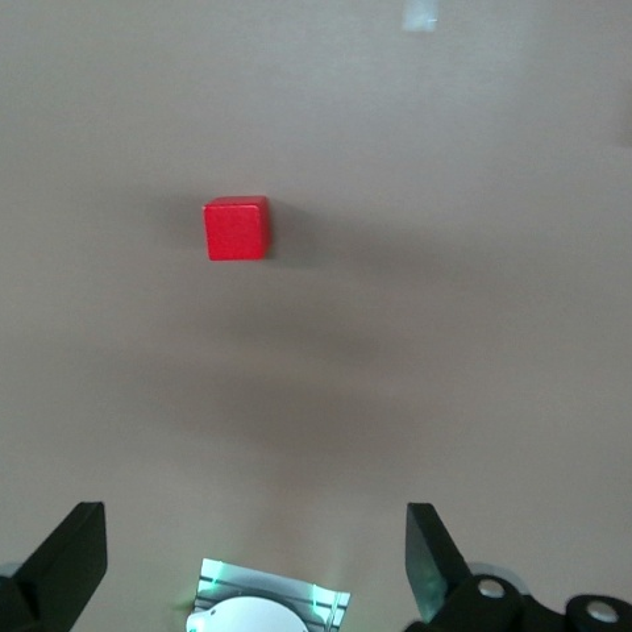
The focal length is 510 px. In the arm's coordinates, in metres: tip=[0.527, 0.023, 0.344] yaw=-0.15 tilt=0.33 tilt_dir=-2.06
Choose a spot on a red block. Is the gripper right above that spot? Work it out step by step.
Red block: pixel (235, 220)
Going straight down, the gripper lands at: (319, 243)
Offset right in the picture ~ -0.070 m
Offset up in the picture ~ 0.032 m
Picture right, in the arm's axes = (cos(yaw), sin(yaw)) = (cos(-0.15), sin(-0.15)) = (0.989, -0.149)
Picture up, in the arm's axes = (-sin(yaw), cos(yaw)) = (0.149, 0.989)
Move = offset right * picture right + offset up * picture up = -0.070 * (0.989, -0.149) + 0.032 * (0.149, 0.989) = (-0.064, 0.042) m
Target = tip + move = (0.527, 0.023) + (-0.064, 0.042) = (0.463, 0.065) m
Length of the move = sqrt((-0.064)**2 + 0.042**2) = 0.077 m
Lined up (within 0.02 m)? 0.077 >= 0.02, so no
